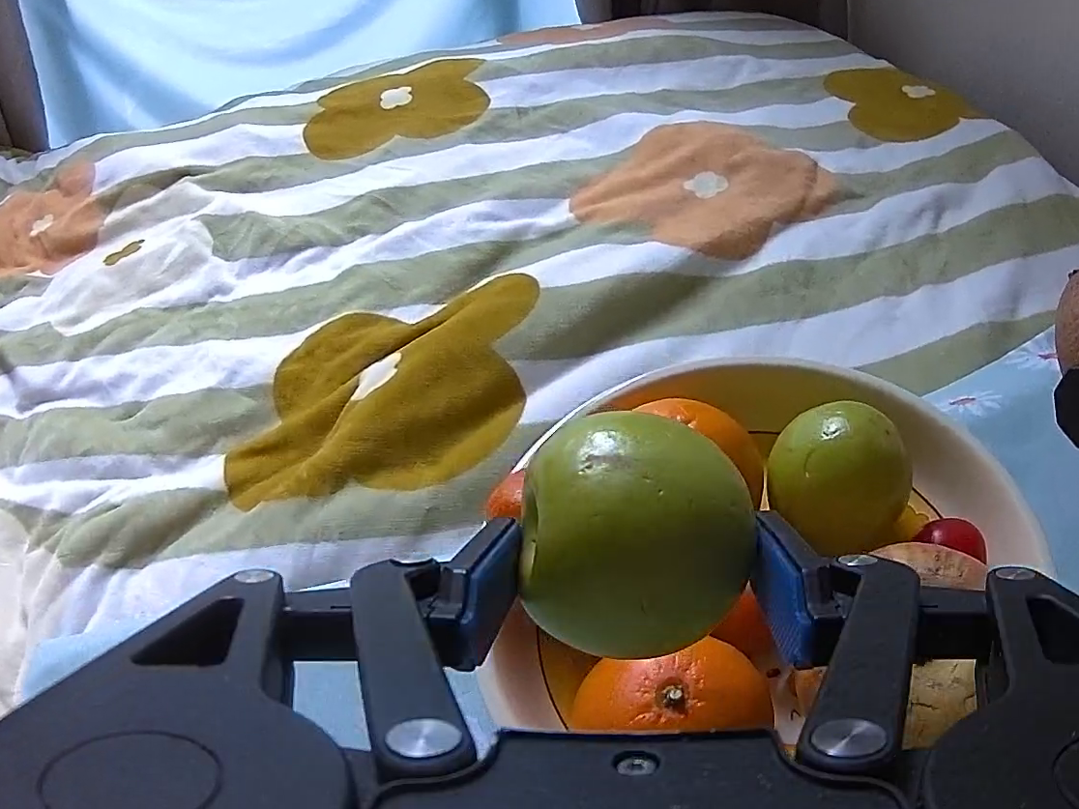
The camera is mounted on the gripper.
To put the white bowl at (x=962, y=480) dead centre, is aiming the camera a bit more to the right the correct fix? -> yes
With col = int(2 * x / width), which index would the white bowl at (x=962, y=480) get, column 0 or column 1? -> column 1
